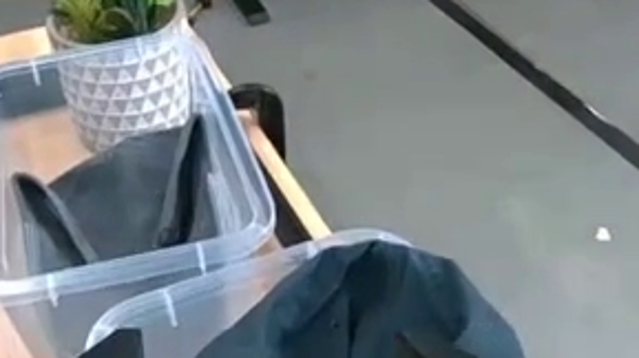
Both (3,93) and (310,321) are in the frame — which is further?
(3,93)

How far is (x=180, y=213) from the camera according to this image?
21.43 inches

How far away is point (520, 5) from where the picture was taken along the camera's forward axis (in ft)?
9.223

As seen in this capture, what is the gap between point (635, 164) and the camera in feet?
6.806

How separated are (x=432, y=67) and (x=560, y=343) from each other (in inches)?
44.90

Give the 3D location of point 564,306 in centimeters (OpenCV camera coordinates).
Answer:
(53.4, 28.5, 166.4)

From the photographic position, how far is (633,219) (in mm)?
1898

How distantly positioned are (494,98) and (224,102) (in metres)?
1.913

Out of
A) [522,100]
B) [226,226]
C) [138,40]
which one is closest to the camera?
[226,226]

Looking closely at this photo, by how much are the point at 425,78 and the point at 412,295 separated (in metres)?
2.117

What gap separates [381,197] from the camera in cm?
194.2

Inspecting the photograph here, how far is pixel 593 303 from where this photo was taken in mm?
1673

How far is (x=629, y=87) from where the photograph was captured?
2.385m

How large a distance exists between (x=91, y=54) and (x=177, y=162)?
12.0cm

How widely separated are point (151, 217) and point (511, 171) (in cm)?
161.0

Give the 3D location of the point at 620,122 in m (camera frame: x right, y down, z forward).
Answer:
(0.853, -0.157, 2.234)

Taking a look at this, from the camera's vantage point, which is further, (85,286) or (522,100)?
(522,100)

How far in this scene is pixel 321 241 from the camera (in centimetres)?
41.1

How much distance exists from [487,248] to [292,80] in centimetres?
90.7

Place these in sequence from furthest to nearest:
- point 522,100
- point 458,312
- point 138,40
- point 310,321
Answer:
point 522,100 > point 138,40 > point 310,321 > point 458,312

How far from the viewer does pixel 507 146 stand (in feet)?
6.994

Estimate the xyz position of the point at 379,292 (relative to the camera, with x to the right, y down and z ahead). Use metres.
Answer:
(0.028, 0.057, 0.362)

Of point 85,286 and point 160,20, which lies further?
point 160,20
